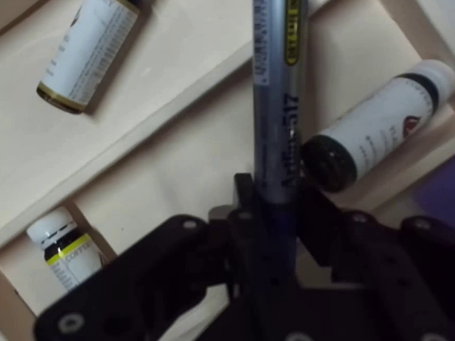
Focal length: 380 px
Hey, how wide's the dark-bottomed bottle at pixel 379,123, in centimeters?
About 2.3 cm.
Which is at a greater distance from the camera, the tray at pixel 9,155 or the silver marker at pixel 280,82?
The tray.
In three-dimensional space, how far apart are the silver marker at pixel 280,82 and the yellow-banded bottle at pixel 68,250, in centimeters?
About 13.6 cm.
